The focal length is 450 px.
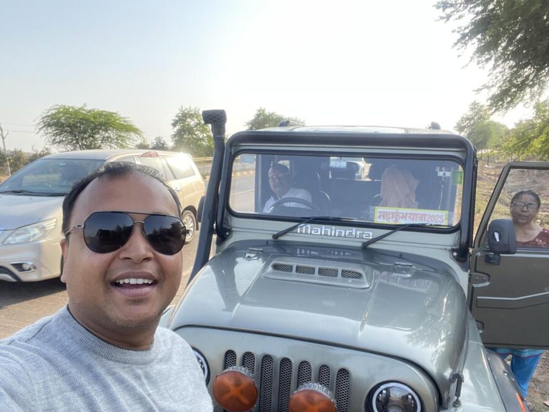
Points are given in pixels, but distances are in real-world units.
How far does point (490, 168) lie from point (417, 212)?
1174 mm

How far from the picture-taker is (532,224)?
10.7 ft

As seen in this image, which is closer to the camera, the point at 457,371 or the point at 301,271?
the point at 457,371

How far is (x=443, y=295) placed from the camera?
226cm

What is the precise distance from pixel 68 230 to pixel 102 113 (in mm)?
24632

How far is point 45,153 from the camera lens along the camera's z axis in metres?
23.1

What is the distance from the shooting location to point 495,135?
495 inches

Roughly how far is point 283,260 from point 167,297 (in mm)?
1356

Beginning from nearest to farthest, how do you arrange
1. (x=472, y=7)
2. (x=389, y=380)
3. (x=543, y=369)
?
(x=389, y=380) < (x=543, y=369) < (x=472, y=7)

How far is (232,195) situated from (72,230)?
2.06 metres

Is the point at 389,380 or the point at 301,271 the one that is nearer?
the point at 389,380

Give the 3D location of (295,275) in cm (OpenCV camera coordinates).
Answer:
(11, 36, 232)

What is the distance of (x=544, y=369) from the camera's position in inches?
161

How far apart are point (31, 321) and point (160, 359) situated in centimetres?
380

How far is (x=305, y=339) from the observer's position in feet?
5.88

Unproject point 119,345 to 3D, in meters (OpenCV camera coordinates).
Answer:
(-0.37, 0.33, 1.05)

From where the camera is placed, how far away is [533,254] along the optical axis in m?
2.97

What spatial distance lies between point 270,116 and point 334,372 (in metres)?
38.9

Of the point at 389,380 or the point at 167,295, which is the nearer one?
the point at 167,295

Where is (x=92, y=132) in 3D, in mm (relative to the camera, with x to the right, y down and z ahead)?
(-9408, -3800, 23057)

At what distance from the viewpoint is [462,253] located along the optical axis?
8.52 ft

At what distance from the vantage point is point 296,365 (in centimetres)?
179

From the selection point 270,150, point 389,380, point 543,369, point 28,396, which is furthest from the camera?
point 543,369
